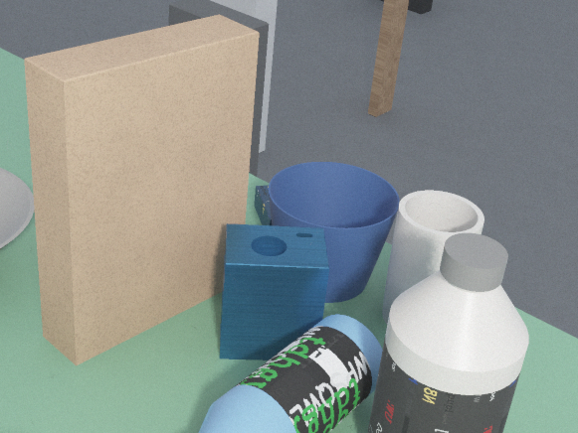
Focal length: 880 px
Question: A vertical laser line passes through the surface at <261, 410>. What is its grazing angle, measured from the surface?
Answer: 75°

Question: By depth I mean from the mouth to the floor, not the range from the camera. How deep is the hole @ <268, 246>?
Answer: 0.4 inches

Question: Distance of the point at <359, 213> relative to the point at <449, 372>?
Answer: 9.7 inches

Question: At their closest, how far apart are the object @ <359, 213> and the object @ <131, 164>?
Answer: 0.6 inches

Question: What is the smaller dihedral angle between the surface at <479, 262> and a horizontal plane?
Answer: 1°

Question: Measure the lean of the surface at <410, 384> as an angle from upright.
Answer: 0°

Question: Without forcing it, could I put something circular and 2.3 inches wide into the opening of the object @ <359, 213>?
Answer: Yes

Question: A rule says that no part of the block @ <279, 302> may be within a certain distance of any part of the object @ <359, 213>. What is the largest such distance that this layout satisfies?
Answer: 0.2 inches

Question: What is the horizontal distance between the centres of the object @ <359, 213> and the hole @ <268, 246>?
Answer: 3.4 inches

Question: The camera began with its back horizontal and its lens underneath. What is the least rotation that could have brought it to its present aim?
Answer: 58°

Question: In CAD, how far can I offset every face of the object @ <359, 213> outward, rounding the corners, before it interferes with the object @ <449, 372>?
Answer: 4.0 inches

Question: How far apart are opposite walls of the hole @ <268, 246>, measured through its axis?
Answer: 0.9 inches

